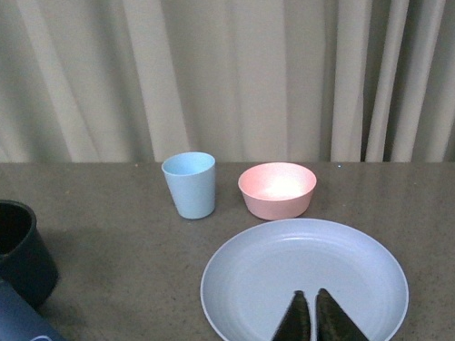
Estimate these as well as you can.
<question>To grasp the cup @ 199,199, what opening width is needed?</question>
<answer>~6.5cm</answer>
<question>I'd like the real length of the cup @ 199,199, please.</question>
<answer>~10.1cm</answer>
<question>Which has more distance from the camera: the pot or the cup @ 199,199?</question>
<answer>The cup</answer>
